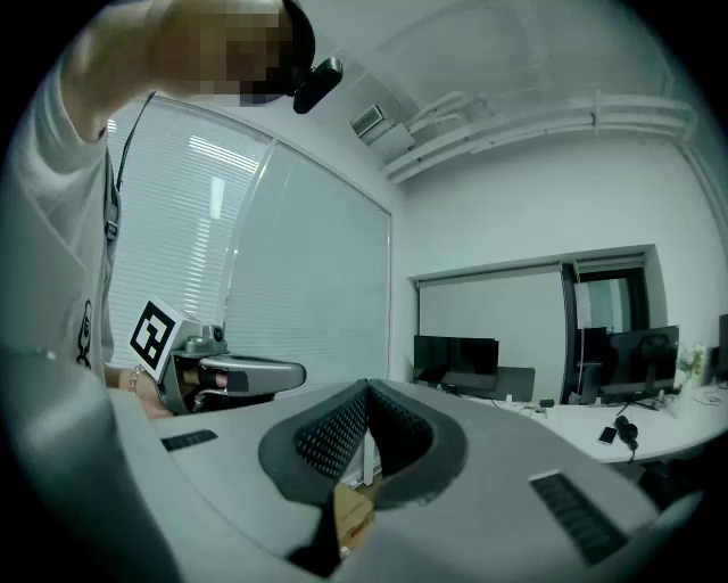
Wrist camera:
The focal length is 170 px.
1. What's the distance from my viewpoint to the surface at [429, 215]?
About 1.78 m
2. Is the separation between the surface at [328, 219] and the camera under 0.5 m? (yes/no)
No
3. Less than 1 m between the lens and the surface at [370, 215]? (yes/no)
No
